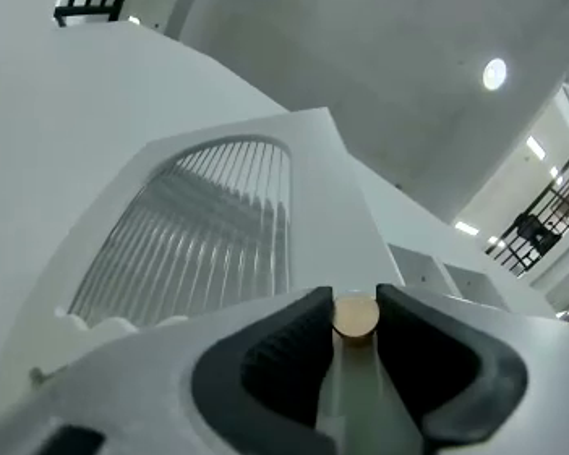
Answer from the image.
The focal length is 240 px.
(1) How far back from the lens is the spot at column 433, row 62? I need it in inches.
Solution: 127.4 inches
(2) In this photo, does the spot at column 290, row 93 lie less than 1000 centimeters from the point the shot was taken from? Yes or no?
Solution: yes
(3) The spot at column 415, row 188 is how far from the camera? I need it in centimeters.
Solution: 509.7 centimeters
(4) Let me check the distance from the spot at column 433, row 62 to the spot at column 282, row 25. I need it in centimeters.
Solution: 288.2 centimeters
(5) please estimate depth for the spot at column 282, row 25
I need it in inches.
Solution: 129.9 inches
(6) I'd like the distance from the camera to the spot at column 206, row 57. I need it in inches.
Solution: 68.0 inches
